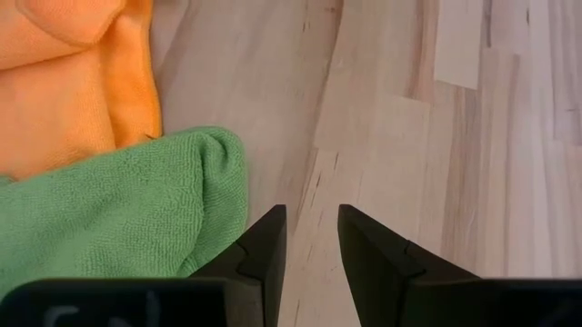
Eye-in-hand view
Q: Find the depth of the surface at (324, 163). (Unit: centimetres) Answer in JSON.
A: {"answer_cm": 23.3}
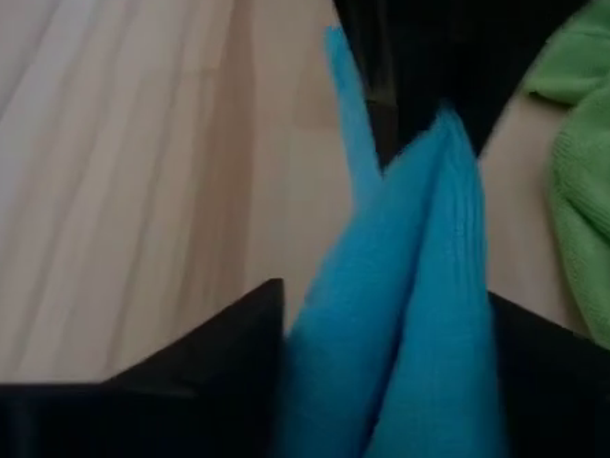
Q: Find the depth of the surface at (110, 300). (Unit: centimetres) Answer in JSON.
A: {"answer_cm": 20.1}
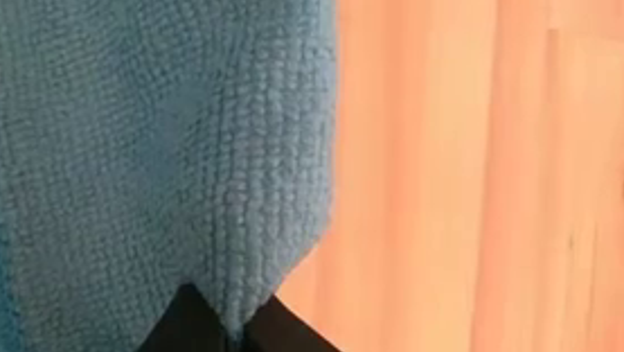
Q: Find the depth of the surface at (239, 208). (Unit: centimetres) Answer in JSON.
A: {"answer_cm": 9.6}
